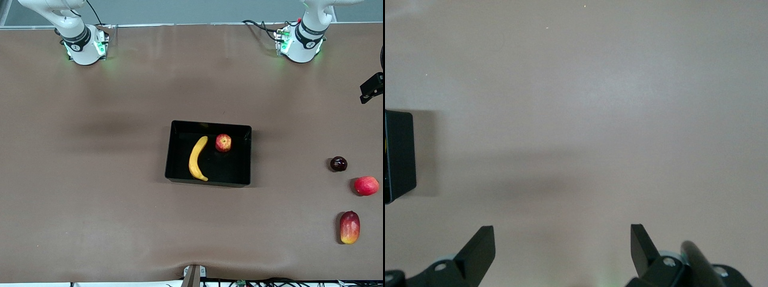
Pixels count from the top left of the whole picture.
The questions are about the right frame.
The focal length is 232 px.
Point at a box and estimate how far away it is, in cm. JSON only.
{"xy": [400, 155], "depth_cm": 59.4}
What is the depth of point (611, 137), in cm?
64.6
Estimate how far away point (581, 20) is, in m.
0.606
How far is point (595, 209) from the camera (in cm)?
67.6
